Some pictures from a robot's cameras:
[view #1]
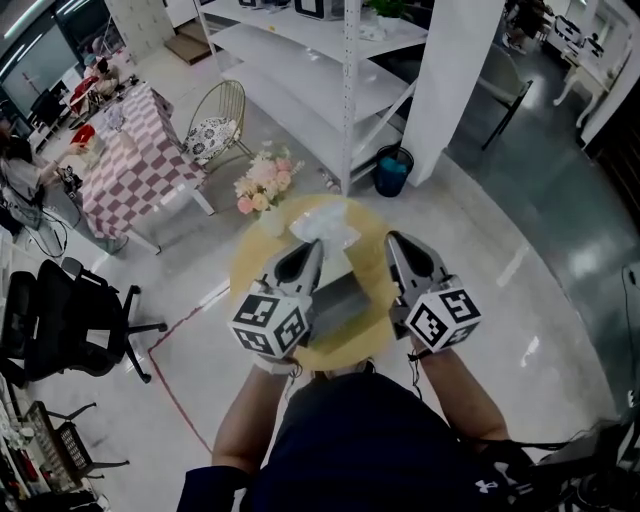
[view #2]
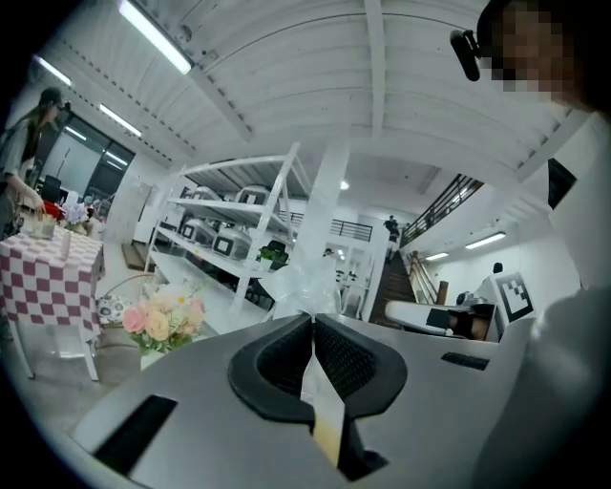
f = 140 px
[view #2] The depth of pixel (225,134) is one hundred ninety-nine centimetres.
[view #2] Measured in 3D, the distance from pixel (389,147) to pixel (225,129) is two hundred fifty-one centimetres.
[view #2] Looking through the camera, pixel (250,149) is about two hundred twenty-two centimetres away.
